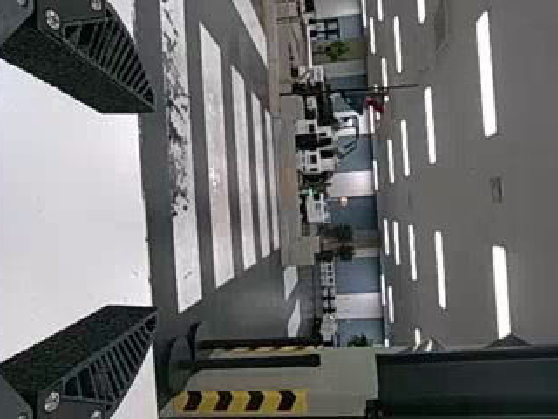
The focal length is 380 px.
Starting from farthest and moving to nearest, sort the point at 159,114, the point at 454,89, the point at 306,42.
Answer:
the point at 306,42 > the point at 454,89 > the point at 159,114

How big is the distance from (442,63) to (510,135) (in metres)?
2.454

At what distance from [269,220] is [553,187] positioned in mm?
3662

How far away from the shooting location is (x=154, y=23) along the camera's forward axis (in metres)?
2.362

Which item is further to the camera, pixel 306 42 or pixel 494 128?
pixel 306 42

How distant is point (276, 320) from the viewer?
5680 millimetres

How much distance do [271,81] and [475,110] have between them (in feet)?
11.331

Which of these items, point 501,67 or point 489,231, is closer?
point 501,67

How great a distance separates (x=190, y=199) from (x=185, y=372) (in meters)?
1.154

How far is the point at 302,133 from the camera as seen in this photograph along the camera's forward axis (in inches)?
364.93

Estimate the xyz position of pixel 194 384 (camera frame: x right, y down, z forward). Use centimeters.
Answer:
(-53.1, 110.9, 241.2)

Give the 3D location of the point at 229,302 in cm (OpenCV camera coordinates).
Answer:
(-44.8, 85.2, 348.4)

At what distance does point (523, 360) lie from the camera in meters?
1.392

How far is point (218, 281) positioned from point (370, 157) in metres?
11.573

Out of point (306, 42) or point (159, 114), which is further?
point (306, 42)

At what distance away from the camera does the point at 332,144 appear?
9.904 m

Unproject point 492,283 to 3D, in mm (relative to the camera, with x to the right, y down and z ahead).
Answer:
(2339, 812, 4027)

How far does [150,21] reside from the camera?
91.03 inches

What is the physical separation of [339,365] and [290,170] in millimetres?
5380

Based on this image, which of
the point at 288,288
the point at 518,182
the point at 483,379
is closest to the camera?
the point at 483,379

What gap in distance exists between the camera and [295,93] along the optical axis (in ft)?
22.906

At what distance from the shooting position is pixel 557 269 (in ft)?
9.186

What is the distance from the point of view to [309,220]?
9320 millimetres
